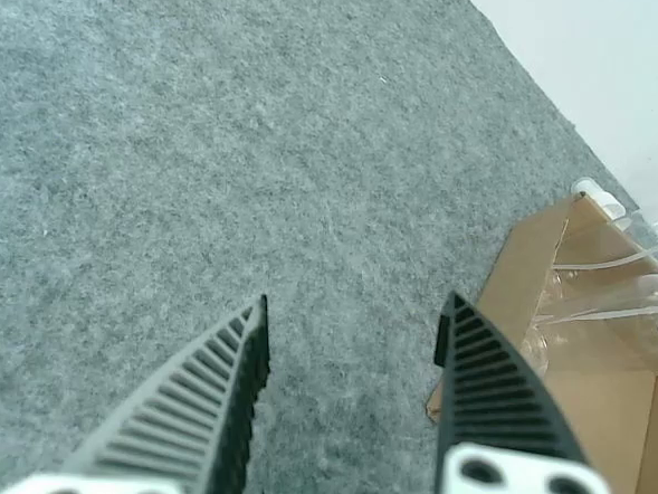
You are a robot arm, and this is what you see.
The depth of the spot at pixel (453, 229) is 316 millimeters.
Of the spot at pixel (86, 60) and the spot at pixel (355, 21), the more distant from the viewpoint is the spot at pixel (355, 21).
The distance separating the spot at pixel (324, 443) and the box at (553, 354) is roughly 176 millimeters.
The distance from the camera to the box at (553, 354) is 322 millimeters.
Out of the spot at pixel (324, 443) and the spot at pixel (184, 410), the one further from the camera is the spot at pixel (324, 443).
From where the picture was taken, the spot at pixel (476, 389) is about 100 millimeters away.
